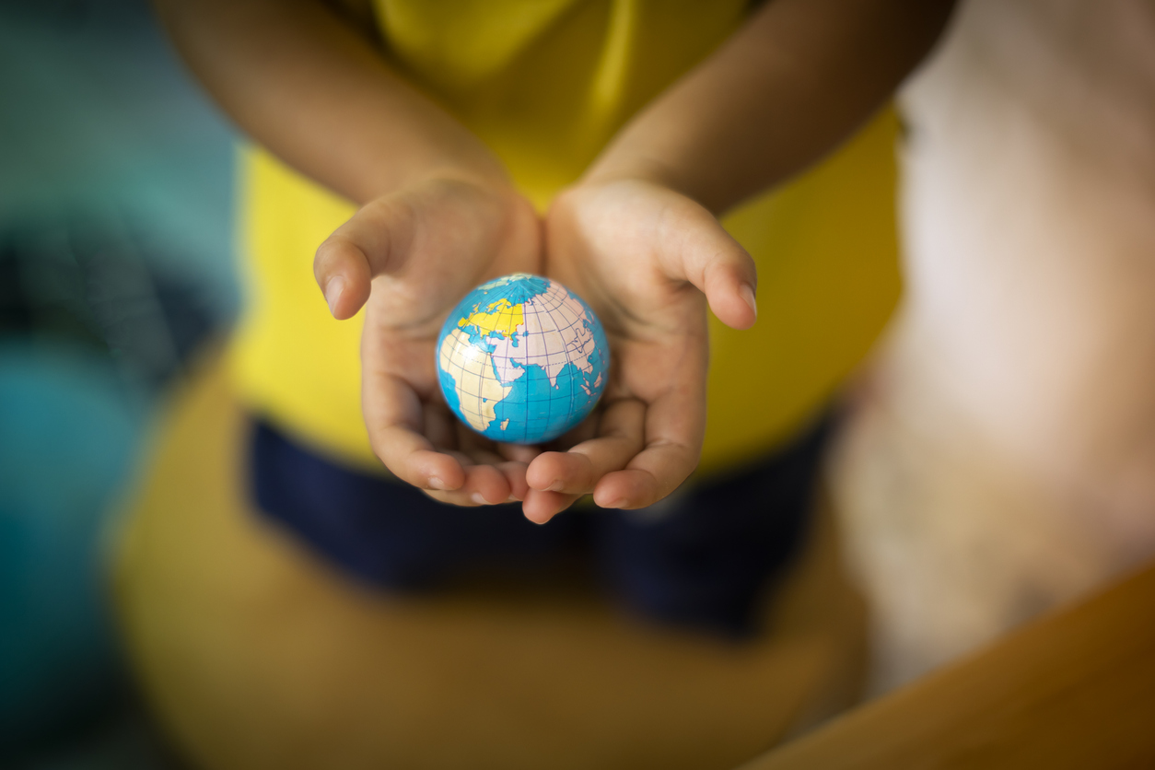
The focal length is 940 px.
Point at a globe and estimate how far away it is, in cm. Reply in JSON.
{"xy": [522, 359], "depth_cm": 25.1}
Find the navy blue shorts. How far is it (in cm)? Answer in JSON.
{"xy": [626, 550], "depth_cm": 39.8}
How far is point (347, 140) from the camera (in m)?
0.277
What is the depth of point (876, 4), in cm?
29.6
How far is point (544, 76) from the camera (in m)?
0.301
